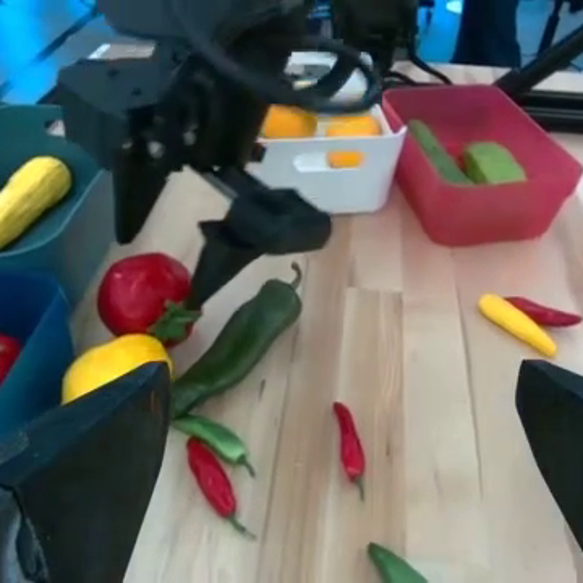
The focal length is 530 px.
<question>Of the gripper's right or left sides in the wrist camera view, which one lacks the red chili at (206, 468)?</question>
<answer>right</answer>
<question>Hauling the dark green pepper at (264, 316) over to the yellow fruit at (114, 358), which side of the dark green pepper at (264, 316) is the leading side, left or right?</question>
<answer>left</answer>
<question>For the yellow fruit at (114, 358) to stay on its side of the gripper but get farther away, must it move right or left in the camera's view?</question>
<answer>left</answer>
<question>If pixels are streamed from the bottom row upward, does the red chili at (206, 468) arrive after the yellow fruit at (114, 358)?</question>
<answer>no</answer>
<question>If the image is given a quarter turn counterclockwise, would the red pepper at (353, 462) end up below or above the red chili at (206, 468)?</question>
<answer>above</answer>
